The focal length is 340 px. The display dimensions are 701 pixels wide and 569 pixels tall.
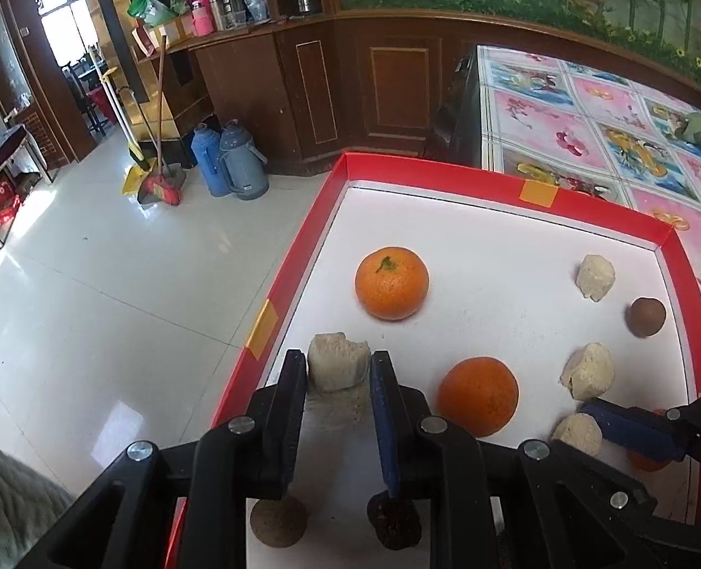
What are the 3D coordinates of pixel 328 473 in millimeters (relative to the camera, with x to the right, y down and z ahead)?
(-8, 79, 127)

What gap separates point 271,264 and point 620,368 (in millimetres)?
1208

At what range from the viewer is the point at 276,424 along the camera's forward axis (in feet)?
0.27

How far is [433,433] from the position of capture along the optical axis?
77 millimetres

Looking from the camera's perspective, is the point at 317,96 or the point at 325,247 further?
the point at 317,96

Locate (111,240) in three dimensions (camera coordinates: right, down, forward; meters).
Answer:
(-1.283, -0.226, 1.499)

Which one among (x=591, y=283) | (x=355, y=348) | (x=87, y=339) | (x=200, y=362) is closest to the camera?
(x=355, y=348)

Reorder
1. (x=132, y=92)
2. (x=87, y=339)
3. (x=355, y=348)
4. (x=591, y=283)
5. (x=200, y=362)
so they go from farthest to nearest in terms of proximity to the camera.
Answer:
1. (x=132, y=92)
2. (x=87, y=339)
3. (x=200, y=362)
4. (x=591, y=283)
5. (x=355, y=348)

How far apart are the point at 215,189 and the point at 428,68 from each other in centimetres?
110.1

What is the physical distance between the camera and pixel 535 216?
0.21 meters

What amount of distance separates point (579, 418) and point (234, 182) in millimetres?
1566

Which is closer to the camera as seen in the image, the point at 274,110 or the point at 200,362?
the point at 200,362

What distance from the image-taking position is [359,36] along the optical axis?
1.07 m

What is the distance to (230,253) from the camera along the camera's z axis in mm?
1324

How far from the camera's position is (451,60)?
1042 mm

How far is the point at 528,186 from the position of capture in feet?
0.64

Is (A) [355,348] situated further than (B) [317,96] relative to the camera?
No

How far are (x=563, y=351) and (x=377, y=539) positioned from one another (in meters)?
0.13

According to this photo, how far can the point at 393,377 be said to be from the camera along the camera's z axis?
10.3cm

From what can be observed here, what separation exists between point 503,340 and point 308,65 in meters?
1.36

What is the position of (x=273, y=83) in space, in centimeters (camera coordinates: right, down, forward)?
(-30.7, -81.2, 118.8)

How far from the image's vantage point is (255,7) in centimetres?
106.2

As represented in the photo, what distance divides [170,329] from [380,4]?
146.4cm
